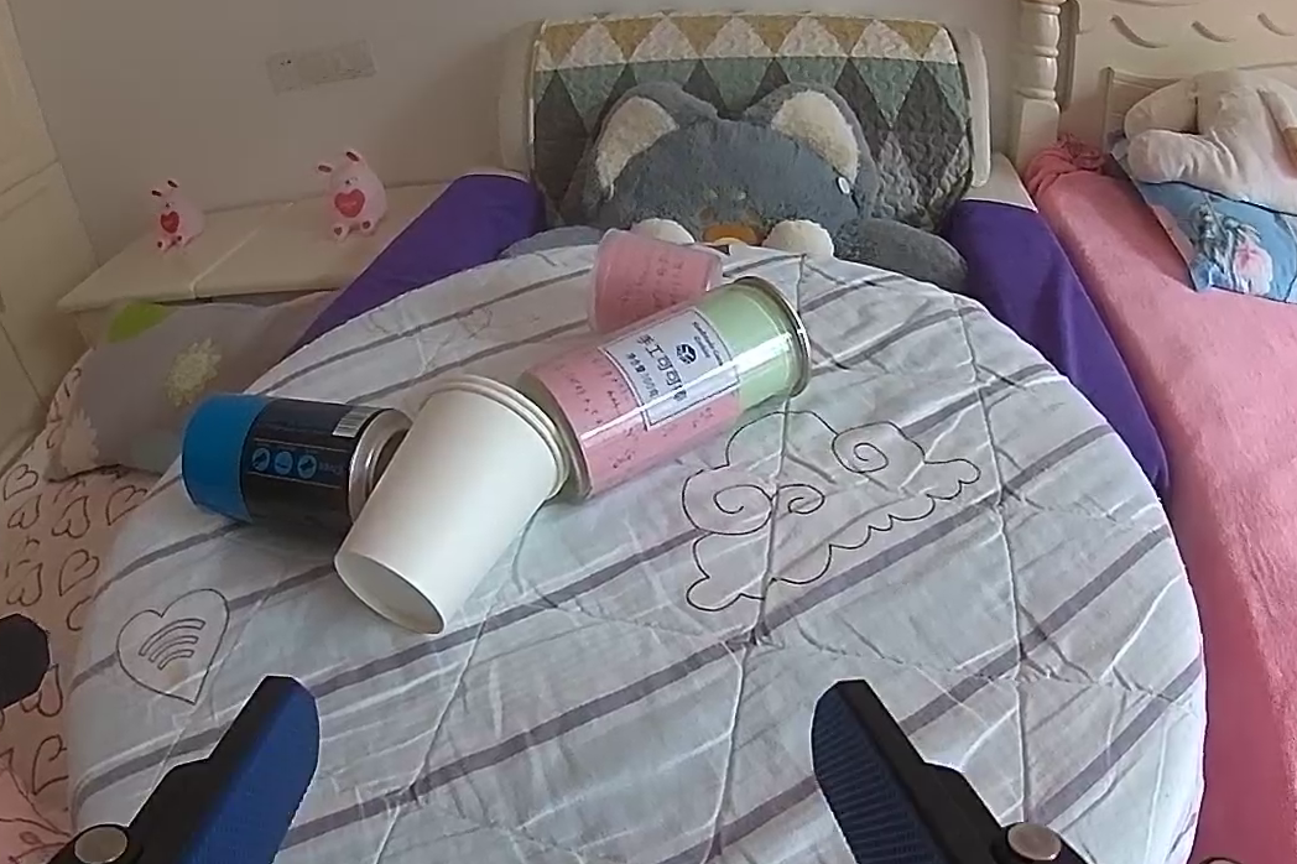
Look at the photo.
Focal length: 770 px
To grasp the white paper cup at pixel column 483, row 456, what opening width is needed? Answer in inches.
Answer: 2.4 inches.
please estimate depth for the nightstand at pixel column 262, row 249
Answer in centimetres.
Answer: 137.8 centimetres.
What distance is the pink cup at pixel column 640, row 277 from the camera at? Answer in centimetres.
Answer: 42.4 centimetres.
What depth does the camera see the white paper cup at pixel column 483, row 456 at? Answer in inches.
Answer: 12.3 inches.
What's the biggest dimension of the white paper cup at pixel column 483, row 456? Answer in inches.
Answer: 4.3 inches.
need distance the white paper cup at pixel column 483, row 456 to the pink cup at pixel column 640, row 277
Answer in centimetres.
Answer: 17.4 centimetres.
